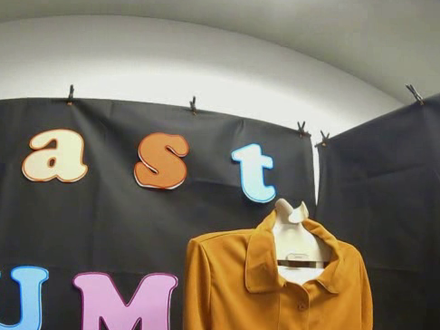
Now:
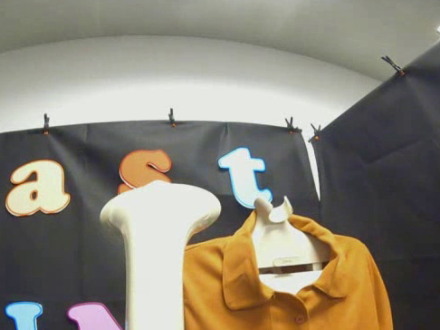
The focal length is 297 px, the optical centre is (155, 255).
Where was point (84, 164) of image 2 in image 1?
[104, 139]
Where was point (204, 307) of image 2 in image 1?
[227, 288]
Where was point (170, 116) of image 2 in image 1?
[192, 104]
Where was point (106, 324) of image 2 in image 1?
[109, 294]
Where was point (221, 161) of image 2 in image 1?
[234, 154]
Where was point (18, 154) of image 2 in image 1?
[39, 121]
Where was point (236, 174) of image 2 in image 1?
[246, 168]
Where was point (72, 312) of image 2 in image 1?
[78, 280]
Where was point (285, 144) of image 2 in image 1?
[294, 146]
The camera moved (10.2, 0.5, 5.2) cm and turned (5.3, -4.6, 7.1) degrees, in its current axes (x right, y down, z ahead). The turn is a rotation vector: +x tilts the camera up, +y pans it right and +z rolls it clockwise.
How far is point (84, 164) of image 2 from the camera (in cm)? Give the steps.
Match in image 1: (104, 139)
Lens distortion: too large to triangulate
Depth by eye ≈ 103.4 cm
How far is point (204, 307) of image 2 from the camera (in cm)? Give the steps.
Match in image 1: (227, 288)
Lens distortion: too large to triangulate
Depth by eye ≈ 42.7 cm
